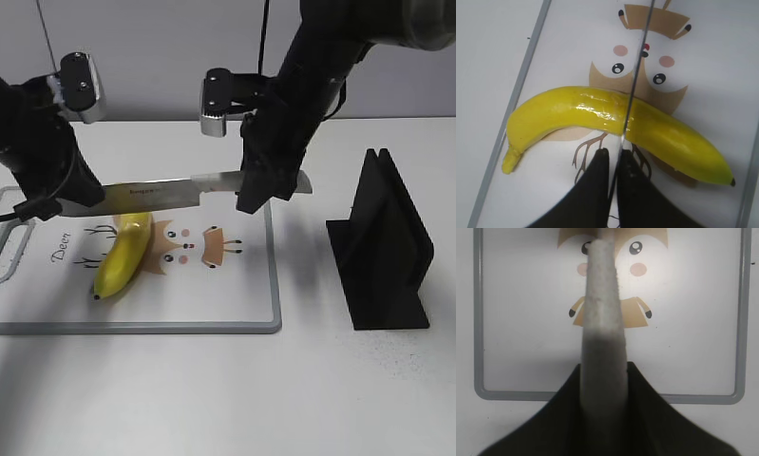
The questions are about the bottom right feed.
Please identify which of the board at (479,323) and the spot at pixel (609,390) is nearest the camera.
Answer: Looks like the spot at pixel (609,390).
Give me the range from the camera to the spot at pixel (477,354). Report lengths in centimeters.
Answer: 20.2 centimeters, roughly.
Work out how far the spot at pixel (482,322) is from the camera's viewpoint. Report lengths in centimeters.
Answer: Approximately 19.8 centimeters.
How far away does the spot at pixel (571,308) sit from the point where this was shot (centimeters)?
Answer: Maybe 19.3 centimeters.
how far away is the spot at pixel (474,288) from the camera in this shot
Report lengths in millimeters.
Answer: That's 199 millimeters.
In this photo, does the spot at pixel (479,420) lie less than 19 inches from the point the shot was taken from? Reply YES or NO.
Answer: YES
